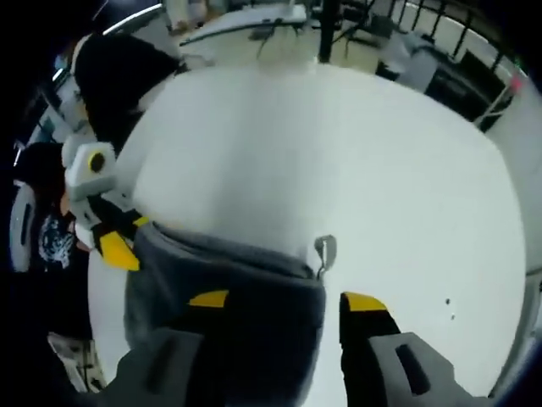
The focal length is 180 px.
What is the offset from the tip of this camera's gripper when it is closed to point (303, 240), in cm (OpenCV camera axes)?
(1.1, -2.5, 5.9)

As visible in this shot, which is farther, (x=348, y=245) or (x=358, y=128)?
(x=358, y=128)

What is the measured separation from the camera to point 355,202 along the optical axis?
0.656ft

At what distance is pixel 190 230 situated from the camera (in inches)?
7.60

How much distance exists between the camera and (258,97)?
0.270 metres

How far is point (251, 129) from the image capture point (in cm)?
24.2

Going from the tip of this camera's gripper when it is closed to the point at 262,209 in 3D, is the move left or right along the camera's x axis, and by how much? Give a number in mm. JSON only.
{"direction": "left", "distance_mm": 34}

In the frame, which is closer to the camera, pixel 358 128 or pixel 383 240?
pixel 383 240

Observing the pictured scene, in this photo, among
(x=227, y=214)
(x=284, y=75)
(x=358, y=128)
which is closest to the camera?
(x=227, y=214)

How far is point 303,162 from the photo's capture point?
21.9 cm

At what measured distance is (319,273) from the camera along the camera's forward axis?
17.4 centimetres

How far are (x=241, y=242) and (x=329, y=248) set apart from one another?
0.094 meters

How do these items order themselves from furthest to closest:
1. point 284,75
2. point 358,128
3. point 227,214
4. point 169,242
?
1. point 284,75
2. point 358,128
3. point 227,214
4. point 169,242

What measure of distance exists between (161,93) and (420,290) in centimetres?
64.6

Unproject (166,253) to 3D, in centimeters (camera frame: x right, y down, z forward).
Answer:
(-11.9, 4.3, 15.4)

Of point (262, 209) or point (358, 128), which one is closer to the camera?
point (262, 209)

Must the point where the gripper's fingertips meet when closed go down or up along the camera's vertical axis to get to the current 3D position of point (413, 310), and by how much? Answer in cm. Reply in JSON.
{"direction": "down", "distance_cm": 6.5}

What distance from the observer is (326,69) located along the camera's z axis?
1.016ft

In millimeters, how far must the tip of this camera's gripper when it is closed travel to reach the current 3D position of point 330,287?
61

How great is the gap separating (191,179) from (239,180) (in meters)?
0.069

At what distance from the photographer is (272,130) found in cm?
24.0

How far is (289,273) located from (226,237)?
0.079 metres

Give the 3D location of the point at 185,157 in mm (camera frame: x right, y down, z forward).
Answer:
(-142, -80, 230)

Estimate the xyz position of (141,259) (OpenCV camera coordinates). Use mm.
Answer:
(-163, 56, 157)

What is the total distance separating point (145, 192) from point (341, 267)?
286 millimetres

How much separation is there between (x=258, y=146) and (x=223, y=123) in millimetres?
82

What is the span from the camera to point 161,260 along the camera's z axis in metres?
0.152
